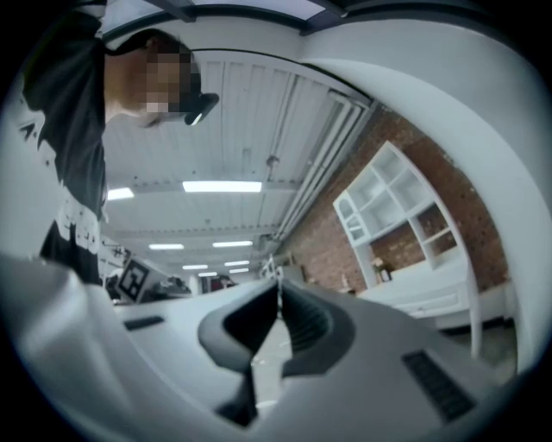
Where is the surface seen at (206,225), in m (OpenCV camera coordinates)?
(-2.074, 0.219, 3.279)

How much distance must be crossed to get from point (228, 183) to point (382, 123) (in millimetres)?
2220

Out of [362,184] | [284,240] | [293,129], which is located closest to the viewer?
[362,184]

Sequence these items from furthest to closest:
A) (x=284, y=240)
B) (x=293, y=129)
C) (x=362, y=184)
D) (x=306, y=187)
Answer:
1. (x=284, y=240)
2. (x=306, y=187)
3. (x=293, y=129)
4. (x=362, y=184)

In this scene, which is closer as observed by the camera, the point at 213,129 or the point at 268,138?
the point at 213,129

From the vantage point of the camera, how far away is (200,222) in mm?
3079

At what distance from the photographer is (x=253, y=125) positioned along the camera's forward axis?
1.52 m

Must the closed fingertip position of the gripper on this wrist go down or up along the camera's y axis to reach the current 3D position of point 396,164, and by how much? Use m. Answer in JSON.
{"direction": "up", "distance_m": 0.613}

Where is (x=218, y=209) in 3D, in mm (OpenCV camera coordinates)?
(-1473, -201, 2848)

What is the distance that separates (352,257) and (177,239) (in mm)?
4378

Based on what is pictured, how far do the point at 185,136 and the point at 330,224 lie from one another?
2.70 m

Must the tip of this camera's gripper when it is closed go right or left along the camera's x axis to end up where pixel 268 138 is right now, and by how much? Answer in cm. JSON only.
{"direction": "left", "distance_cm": 18.1}

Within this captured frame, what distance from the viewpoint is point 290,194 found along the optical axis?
2.98 meters

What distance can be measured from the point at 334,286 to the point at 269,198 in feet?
7.46

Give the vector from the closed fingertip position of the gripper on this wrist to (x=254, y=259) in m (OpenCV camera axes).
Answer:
(-1.061, 1.630, 4.907)

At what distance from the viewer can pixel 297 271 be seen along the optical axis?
3218mm

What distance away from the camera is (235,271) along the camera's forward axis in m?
4.88

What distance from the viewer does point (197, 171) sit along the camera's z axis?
187.5cm

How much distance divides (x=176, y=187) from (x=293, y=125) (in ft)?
7.20

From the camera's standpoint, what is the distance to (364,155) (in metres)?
1.48

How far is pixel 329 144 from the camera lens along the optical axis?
5.059ft

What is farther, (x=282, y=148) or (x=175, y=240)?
(x=175, y=240)

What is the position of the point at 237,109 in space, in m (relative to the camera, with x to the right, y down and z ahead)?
(-0.547, -1.361, 1.285)

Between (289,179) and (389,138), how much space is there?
184.8 centimetres

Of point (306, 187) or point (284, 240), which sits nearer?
point (306, 187)

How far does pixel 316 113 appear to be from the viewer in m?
1.50

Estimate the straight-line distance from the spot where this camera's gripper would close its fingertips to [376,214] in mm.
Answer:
1676
